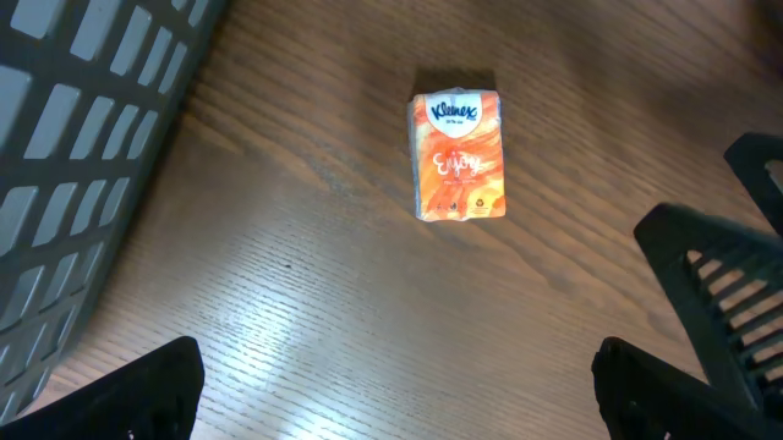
<question>Which way should you move, and how far in each direction, so you point directly at the crinkled packet located at (453, 115)? Tell me briefly.</question>
<answer>Move the gripper 0.034 m to the right and 0.026 m up.</answer>
<question>How far ahead along the tool axis is the crinkled packet located at (453, 115) from the TCP? Tell me briefly.</question>
<answer>Roughly 0.164 m ahead of the tips.</answer>
